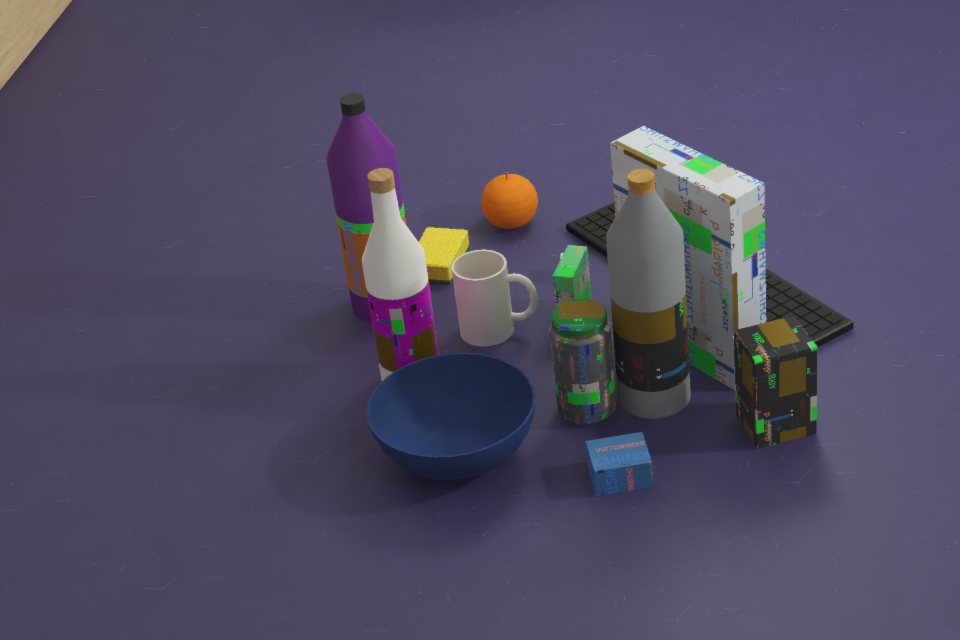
I'd like to know which is nearer the camera: the jar at column 582, row 361 or the sponge at column 443, row 252.

The jar.

How far does the camera sit from the bottle at column 648, row 303?

2.07m.

what is distance of the mug at column 487, row 297 to the camera

2.28m.

How far off is the spot at column 300, row 575 from whoever took this picture?

2.00m.

Checking: how far is the bottle at column 648, row 303 from the jar at column 582, row 361?

0.11m.

What's the z-distance of the spot at column 398, row 302 from the camera?

2.16m.

How far is the spot at column 515, row 407 from me, looking through this camera?

2.16m.

What depth would a depth sensor at the camera report for the spot at column 490, row 252?

2.31m.

